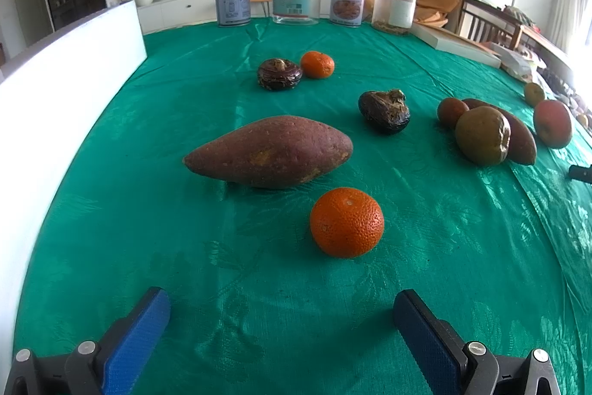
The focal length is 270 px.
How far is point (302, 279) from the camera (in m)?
0.119
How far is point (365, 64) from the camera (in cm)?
27.4
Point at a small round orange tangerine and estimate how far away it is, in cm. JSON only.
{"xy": [348, 222], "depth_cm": 11.0}
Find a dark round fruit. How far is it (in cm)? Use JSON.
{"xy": [450, 107], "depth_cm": 18.1}
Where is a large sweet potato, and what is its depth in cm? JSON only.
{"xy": [274, 152], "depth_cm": 12.6}
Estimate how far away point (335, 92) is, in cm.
22.4
